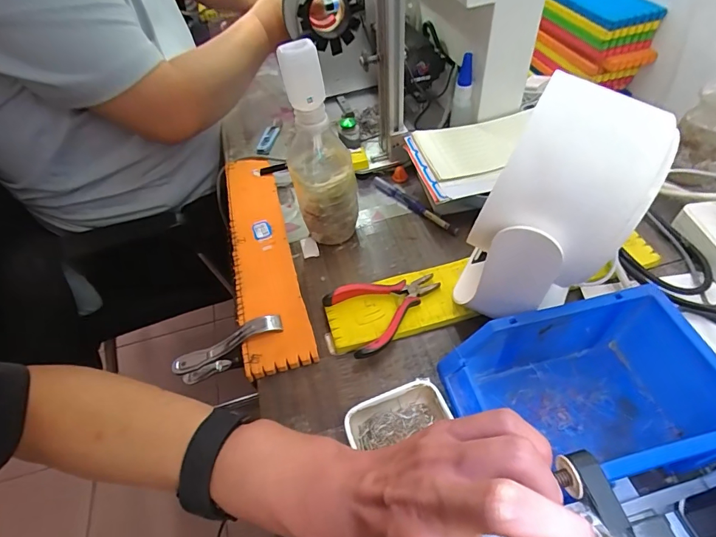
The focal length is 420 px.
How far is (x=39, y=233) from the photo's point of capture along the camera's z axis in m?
0.628

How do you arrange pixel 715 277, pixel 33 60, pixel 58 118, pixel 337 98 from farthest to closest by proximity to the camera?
pixel 337 98 → pixel 58 118 → pixel 33 60 → pixel 715 277

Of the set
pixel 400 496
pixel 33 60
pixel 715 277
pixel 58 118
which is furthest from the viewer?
pixel 58 118

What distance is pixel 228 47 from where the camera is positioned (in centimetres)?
58.2

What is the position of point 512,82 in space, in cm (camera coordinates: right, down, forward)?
(19.2, -23.1, 51.9)

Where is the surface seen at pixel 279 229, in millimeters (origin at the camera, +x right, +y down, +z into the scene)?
(-97, -48, 516)

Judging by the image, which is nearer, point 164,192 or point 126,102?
point 126,102

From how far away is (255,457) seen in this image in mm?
240

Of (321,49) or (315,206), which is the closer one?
(315,206)

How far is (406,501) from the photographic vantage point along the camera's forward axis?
182mm

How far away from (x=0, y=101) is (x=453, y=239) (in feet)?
1.846

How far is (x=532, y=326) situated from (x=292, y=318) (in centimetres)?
22.7

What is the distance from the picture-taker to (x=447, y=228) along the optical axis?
0.501 meters

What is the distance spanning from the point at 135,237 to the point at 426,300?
46.0cm

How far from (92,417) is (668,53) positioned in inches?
28.94

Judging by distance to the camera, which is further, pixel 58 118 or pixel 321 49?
pixel 321 49

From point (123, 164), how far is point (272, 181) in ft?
0.732

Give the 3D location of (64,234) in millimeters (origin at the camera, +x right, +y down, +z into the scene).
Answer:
(-447, -52, 636)

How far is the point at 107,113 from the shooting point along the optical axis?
1.733 ft

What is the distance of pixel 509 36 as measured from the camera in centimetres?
47.1

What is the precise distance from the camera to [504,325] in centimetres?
32.0

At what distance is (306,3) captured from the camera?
586 millimetres

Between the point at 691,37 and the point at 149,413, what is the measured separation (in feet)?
2.298
